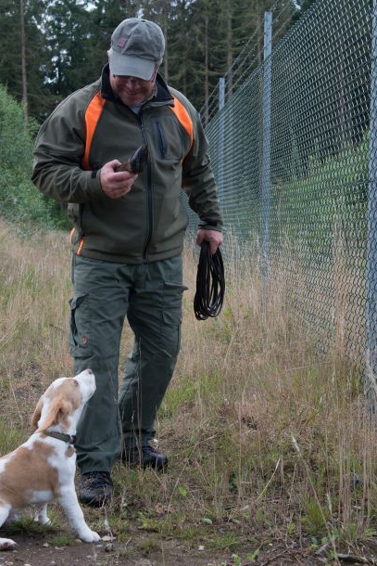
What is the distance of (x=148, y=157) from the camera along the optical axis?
12.6ft

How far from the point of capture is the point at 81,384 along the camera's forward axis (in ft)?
11.7

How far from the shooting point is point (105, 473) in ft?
12.5

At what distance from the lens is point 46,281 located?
941cm

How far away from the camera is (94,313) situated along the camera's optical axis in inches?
152

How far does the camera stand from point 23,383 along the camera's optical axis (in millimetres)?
5753

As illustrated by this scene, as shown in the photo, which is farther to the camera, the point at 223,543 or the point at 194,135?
the point at 194,135

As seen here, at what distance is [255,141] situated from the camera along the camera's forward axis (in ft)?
24.7

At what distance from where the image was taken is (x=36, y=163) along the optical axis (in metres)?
3.87

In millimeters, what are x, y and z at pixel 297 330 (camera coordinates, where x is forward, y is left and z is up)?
(5638, -842, -367)

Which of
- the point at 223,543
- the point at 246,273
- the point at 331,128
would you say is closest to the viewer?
the point at 223,543

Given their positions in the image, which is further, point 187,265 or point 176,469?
point 187,265

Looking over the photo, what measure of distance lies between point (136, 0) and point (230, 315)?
31482mm

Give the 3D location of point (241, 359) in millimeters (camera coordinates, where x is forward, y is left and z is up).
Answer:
(5487, -396, -575)

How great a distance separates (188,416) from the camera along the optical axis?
4.81 meters

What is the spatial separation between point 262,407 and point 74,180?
176cm

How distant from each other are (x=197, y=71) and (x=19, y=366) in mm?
27990

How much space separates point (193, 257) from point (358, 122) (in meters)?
6.75

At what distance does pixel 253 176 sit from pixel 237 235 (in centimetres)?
115

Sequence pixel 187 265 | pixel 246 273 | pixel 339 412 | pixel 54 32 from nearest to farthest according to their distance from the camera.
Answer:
pixel 339 412 → pixel 246 273 → pixel 187 265 → pixel 54 32

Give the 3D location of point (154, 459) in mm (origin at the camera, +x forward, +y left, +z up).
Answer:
(4164, 197, -1010)

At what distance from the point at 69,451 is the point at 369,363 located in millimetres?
1661

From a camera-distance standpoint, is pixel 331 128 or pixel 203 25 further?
pixel 203 25
